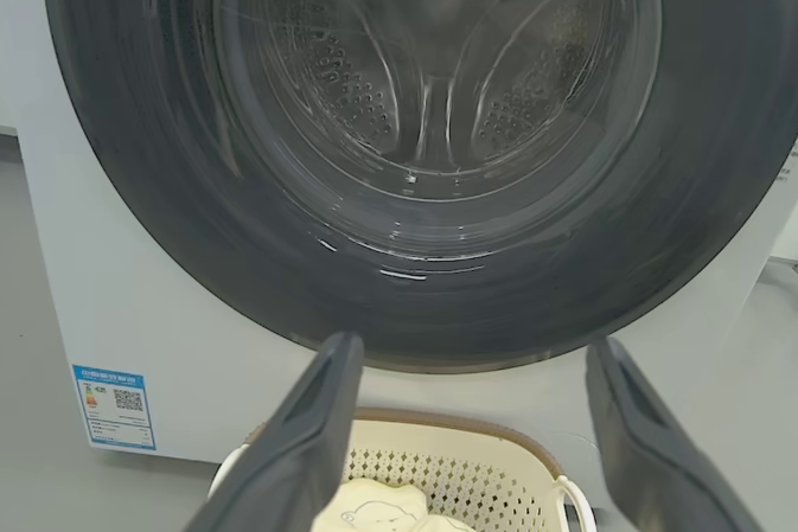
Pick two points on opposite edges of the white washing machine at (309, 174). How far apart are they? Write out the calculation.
Actual size ~ 53.0 cm
Opposite edges: (27, 174), (777, 174)
Apparent size = 777 - 27 = 750 px
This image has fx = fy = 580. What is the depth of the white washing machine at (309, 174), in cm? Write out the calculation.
Depth = focal length * actual size / apparent size = 580 * 53.0 / 750 = 41.0 cm
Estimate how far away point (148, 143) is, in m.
0.389
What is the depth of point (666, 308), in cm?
49.0
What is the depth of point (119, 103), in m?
0.373
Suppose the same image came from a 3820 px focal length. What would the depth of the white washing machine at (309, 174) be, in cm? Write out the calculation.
Depth = focal length * actual size / apparent size = 3820 * 53.0 / 750 = 269.9 cm
